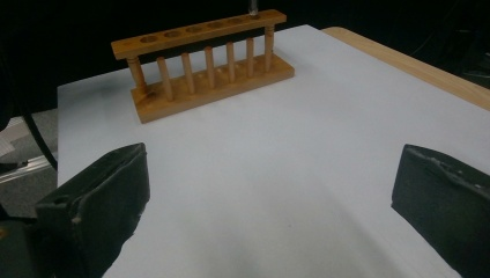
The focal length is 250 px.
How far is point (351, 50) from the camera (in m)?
0.47
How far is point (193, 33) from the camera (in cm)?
32.8
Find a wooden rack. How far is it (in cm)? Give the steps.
Pixel: (165, 97)
Opposite edges: (134, 81), (272, 46)
Apparent size = √((272 - 134)² + (81 - 46)²) = 142 px
True size ≈ 20.1 cm
Distance = focal length · true size / apparent size = 250 · 20.1 / 142 = 35.4 cm
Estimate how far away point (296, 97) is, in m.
0.36
